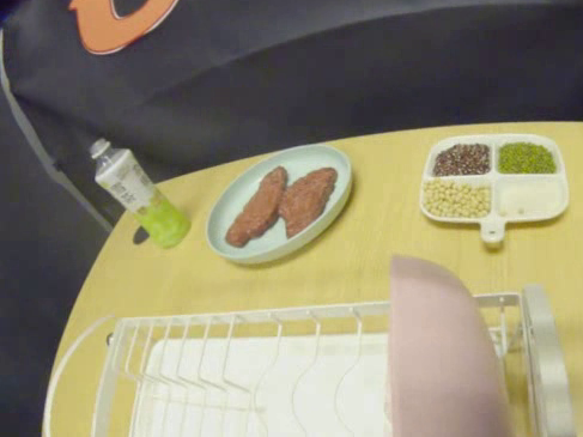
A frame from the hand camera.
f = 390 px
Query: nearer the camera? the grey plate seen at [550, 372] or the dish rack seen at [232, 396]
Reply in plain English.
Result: The closer one is the grey plate.
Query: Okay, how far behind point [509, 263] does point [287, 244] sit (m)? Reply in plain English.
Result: It's 0.122 m farther away.
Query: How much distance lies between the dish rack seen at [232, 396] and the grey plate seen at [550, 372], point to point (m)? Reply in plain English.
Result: Around 0.295 m.
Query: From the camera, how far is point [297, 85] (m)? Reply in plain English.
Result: About 0.622 m.
